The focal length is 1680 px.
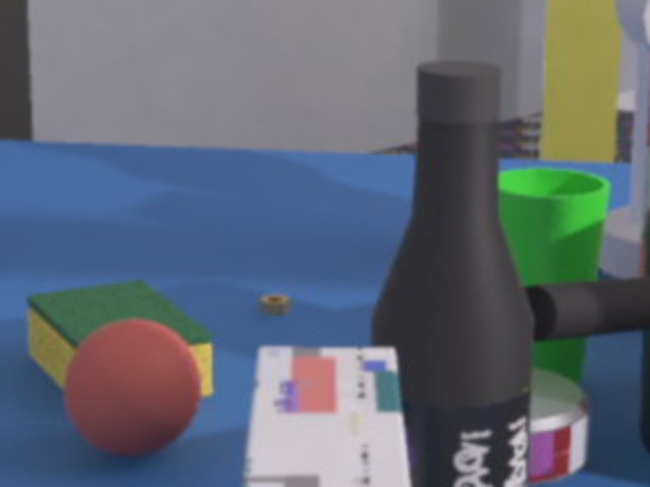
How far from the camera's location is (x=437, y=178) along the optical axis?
23.08 inches

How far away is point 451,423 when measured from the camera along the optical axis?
594mm

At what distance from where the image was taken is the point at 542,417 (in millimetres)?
794

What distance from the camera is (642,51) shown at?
1.093m

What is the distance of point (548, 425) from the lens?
0.791 m

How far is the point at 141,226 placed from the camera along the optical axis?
1243 millimetres
